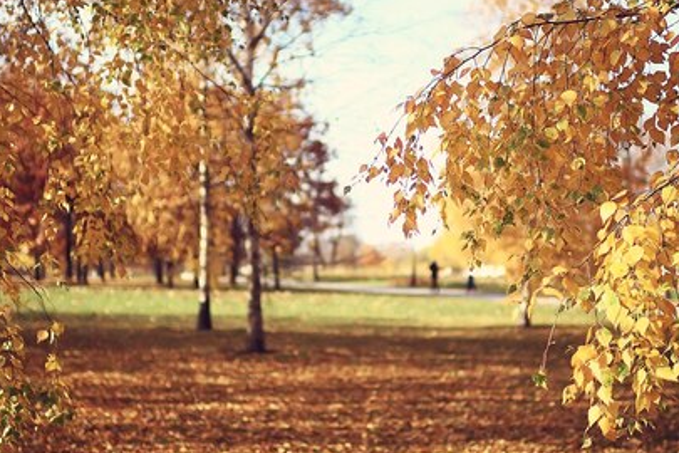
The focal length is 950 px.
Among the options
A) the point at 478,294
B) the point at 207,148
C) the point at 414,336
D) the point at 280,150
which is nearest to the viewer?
the point at 207,148

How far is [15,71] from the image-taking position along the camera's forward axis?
18.6 feet

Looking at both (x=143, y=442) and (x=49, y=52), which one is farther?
(x=143, y=442)

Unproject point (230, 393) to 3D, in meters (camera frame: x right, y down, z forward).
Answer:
(-1.38, 2.12, 12.14)

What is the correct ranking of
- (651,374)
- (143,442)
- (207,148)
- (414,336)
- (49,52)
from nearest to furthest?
(651,374) < (49,52) < (207,148) < (143,442) < (414,336)

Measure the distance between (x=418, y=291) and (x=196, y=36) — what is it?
124ft

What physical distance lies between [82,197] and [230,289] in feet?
118

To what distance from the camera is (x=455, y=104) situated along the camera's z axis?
13.3 ft

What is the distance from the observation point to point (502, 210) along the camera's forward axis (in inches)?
182

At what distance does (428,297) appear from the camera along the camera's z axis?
3748 centimetres

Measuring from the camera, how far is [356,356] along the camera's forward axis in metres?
16.4

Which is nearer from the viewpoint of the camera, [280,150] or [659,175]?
[659,175]

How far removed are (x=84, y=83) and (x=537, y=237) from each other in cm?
274

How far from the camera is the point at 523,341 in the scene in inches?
760

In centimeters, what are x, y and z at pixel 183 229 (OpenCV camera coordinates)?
(-445, 7, 2717)

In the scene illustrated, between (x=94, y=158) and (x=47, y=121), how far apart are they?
18.3 inches

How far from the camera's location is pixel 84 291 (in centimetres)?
3594

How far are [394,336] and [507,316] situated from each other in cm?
622

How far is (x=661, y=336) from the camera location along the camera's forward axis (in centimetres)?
322

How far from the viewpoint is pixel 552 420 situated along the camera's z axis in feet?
34.5

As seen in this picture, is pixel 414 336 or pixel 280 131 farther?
pixel 414 336

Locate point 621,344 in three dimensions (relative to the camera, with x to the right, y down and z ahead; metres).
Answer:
(0.98, 0.41, 3.30)

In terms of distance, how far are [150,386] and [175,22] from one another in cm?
766
